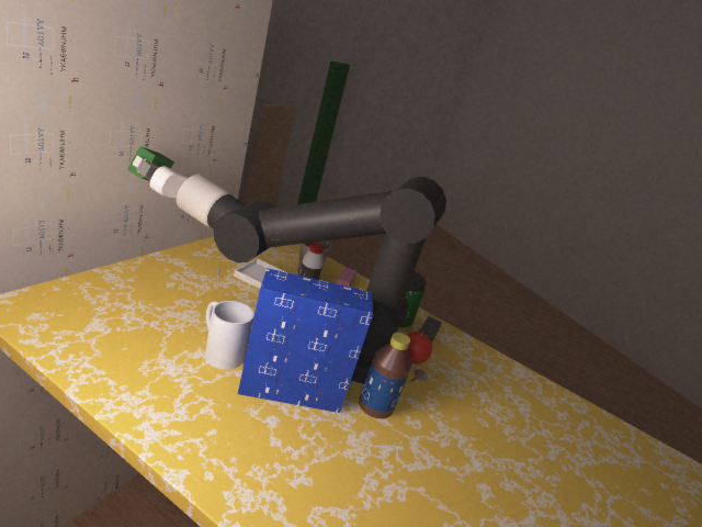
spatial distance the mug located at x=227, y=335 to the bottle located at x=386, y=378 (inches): 10.4
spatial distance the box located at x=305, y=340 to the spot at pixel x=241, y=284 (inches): 14.9
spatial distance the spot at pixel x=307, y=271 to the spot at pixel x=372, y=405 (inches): 14.5
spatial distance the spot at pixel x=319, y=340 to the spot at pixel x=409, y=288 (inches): 13.6
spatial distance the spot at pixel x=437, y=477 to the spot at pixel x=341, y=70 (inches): 92.3
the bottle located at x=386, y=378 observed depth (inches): 31.7
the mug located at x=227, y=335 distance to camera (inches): 32.5
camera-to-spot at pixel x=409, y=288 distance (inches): 41.7
